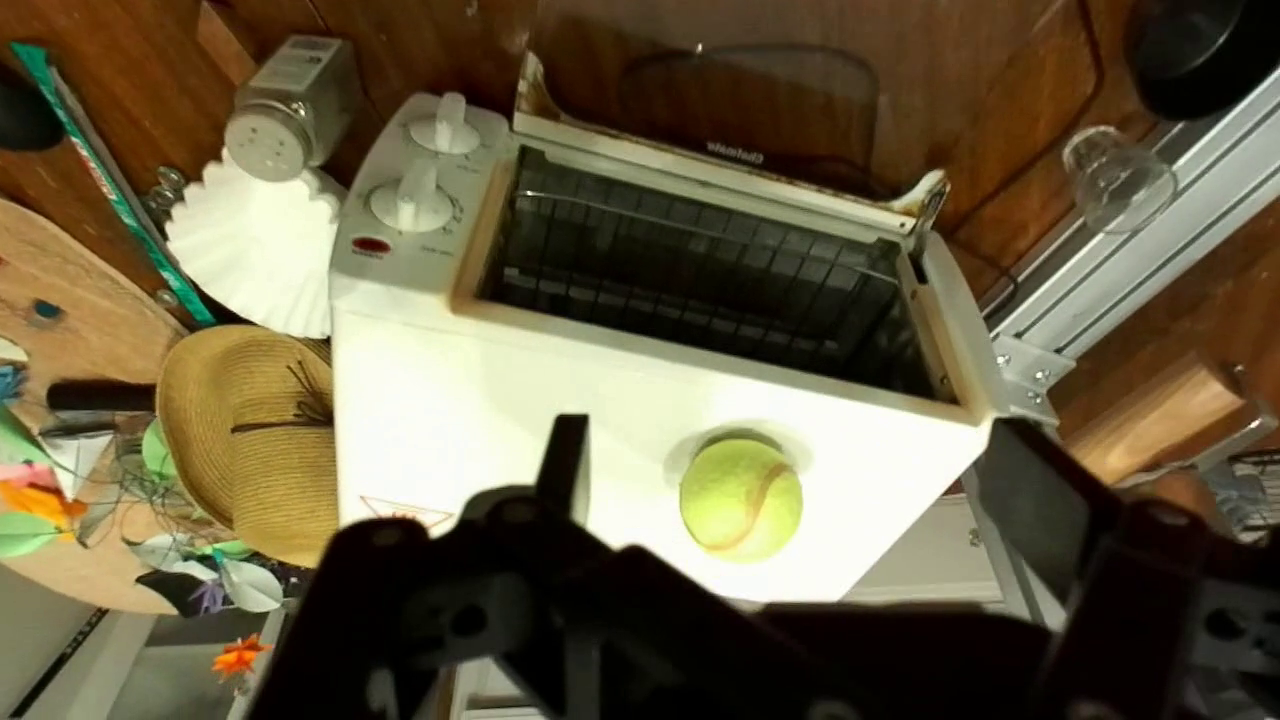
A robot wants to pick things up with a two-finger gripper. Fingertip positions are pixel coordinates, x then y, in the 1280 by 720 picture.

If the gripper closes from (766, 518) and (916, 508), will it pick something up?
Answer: No

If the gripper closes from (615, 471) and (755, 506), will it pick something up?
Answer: No

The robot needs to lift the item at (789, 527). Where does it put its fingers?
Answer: [[670, 470], [808, 503]]

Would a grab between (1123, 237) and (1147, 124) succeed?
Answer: Yes

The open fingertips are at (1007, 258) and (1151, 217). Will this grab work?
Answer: No

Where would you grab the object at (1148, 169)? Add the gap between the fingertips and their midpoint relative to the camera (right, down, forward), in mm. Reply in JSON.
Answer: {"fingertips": [[1064, 223], [1183, 149]], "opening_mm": 73, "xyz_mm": [302, -111, 464]}

